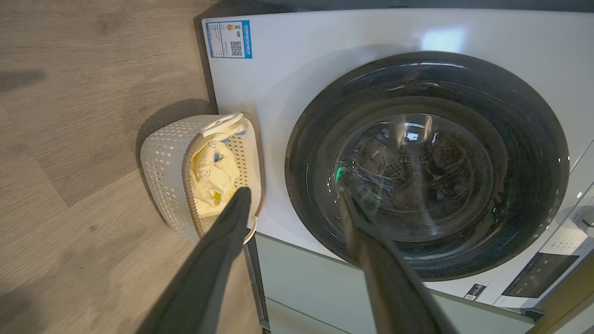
Input: How far does the point at (47, 20) lie from the point of view of this shot? Answer in a sentence.
Output: The distance between the camera and the point at (47, 20) comes out to 29.8 centimeters.
Input: What distance separates the point at (275, 163) from the camera? Answer in a sentence.
Output: The range from the camera to the point at (275, 163) is 56.7 centimeters.
Input: I'm wondering how far the point at (433, 200) is from the point at (197, 94). Answer in a sentence.
Output: A string stretched from the point at (197, 94) to the point at (433, 200) would measure 57.8 centimeters.
Input: which of the point at (197, 94) and the point at (67, 67) does the camera see from farther away
Answer in a sentence.
Output: Given the point at (197, 94) and the point at (67, 67), the farther one from the lens is the point at (197, 94).
